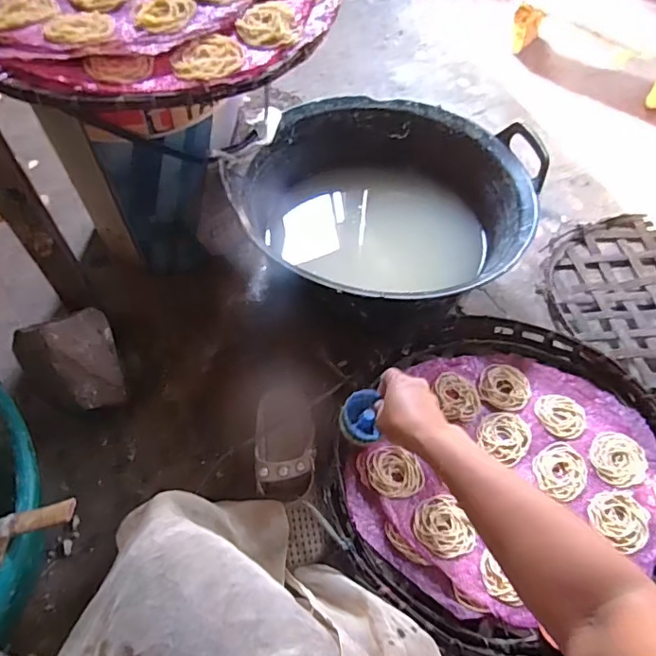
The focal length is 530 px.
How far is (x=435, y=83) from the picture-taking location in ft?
4.123

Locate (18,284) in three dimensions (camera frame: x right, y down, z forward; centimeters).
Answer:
(-54.0, -6.7, 92.1)

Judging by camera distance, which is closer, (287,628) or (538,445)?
(287,628)

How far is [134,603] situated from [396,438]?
29.7 cm

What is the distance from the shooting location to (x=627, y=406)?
28.16 inches

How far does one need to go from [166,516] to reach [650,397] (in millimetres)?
626

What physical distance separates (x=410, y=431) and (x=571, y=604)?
214mm

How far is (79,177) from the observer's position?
804 millimetres

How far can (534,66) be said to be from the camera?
134.0 centimetres

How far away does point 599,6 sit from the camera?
1248mm

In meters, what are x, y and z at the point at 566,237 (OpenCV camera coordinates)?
(0.401, -0.141, 0.952)

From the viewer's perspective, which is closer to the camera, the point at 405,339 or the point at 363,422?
the point at 363,422

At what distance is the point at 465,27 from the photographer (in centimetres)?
137.0

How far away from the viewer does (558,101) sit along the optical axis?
1.273 m

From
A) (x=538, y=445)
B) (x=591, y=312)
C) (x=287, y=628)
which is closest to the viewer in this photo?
(x=287, y=628)

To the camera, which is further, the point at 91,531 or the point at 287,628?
the point at 91,531

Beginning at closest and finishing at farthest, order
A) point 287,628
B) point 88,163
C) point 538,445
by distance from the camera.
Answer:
point 287,628 < point 538,445 < point 88,163

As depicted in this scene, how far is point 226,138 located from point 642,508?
2.394 feet

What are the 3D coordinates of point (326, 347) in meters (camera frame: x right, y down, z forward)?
(-0.005, 0.037, 0.789)

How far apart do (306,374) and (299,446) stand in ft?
0.391

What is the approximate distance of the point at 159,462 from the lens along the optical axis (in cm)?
69.2

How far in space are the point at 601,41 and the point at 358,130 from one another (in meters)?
0.673

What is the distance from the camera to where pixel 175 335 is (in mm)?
837
